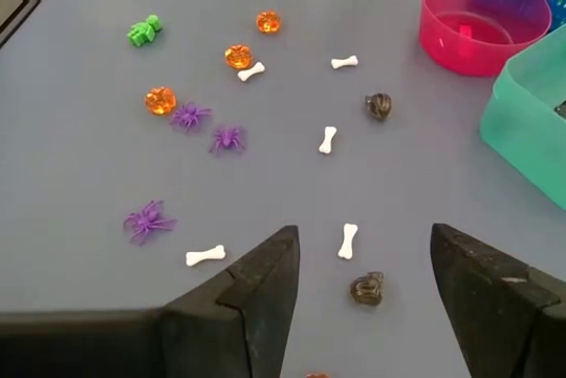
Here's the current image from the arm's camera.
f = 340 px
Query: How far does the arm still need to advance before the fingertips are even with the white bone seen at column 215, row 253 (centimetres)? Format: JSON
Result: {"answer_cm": 10}
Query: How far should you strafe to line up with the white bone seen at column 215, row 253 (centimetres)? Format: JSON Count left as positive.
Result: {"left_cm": 9}
